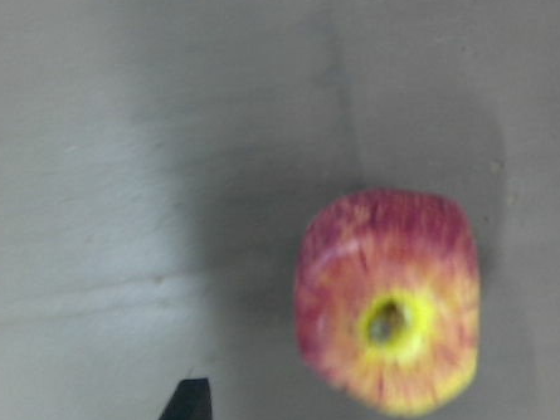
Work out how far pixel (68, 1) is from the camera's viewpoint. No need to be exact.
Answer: 22 centimeters
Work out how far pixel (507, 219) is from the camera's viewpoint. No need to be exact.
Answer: 21 centimeters
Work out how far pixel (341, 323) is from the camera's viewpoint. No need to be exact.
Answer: 16 centimeters
